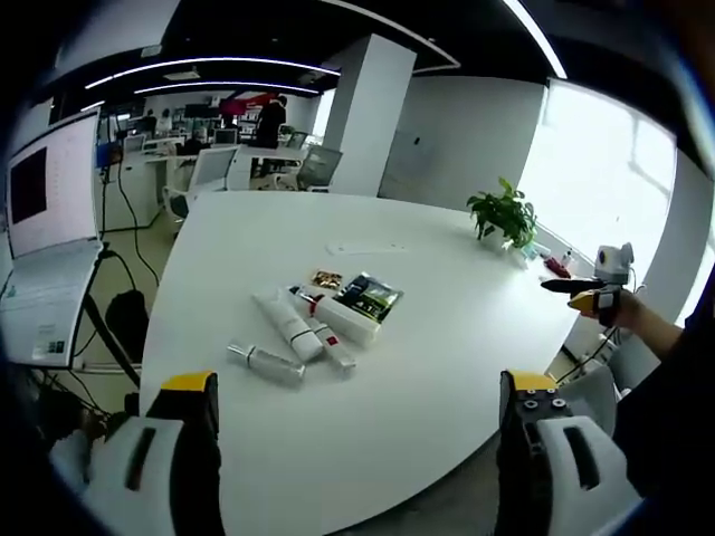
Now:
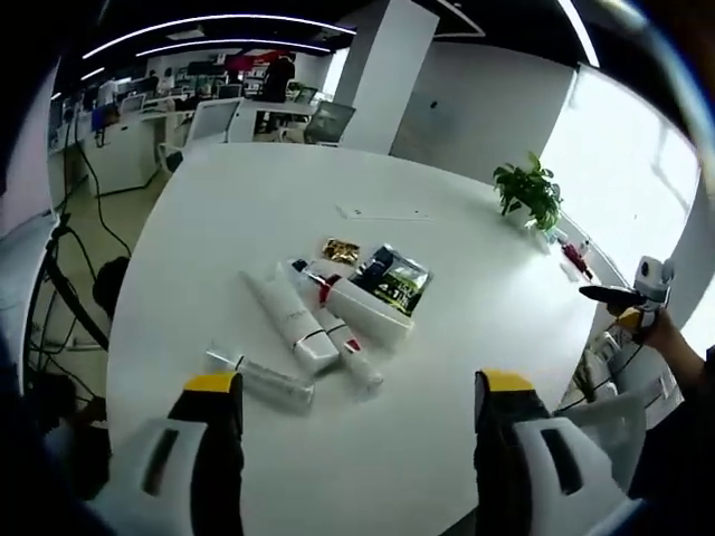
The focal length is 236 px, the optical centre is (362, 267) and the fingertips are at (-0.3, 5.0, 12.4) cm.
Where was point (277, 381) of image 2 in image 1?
[278, 361]
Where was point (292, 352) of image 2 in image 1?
[289, 345]
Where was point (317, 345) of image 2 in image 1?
[307, 341]
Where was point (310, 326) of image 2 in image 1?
[302, 328]
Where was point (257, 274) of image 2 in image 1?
[263, 296]
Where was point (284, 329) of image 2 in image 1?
[283, 331]
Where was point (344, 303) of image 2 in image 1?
[327, 313]
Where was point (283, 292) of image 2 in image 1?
[282, 307]
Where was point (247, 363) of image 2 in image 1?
[257, 352]
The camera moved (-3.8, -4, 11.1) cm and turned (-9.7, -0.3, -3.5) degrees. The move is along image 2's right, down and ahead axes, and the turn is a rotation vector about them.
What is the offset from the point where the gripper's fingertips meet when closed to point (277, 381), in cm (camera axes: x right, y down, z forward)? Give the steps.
Match in image 1: (278, 361)
Lens distortion: significant, but it mostly cancels in the depth
Corrected for the turn = (278, 361) rotated by (9.7, 0.3, 3.5) degrees = (279, 312)
Disparity in y = 312 − 381 = -69 px
Pixels from centre = 312 − 267 = 45 px
Depth = (focal length × move down − pixels from centre × move ahead) ÷ disparity = (236 × (-4) − 45 × 11.1) ÷ (-69) = (-944 − 499.5) ÷ (-69) = -1443.5 ÷ (-69) = 20.9 cm
Right of the camera ≈ -8.6 cm
Down from the camera ≈ 11.5 cm
From the fingertips = (right, down, depth) − fingertips = (-8.6, 11.5, 20.9) − (-0.3, 5.0, 12.4) = (-8.3, 6.5, 8.5) cm
Would closing now pinch that exact spot? no
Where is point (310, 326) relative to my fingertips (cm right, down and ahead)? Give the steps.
Match in image 1: (302, 328)
Lens distortion: small
Corrected for the turn = (302, 328) rotated by (9.7, 0.3, 3.5) degrees = (303, 283)
Disparity in y = 283 − 326 = -43 px
Pixels from centre = 283 − 267 = 16 px
Depth = (focal length × move down − pixels from centre × move ahead) ÷ disparity = (236 × (-4) − 16 × 11.1) ÷ (-43) = (-944 − 177.6) ÷ (-43) = -1121.6 ÷ (-43) = 26.1 cm
Right of the camera ≈ -6.0 cm
Down from the camera ≈ 6.7 cm
From the fingertips = (right, down, depth) − fingertips = (-6.0, 6.7, 26.1) − (-0.3, 5.0, 12.4) = (-5.7, 1.7, 13.7) cm
Would closing now pinch that exact spot? no
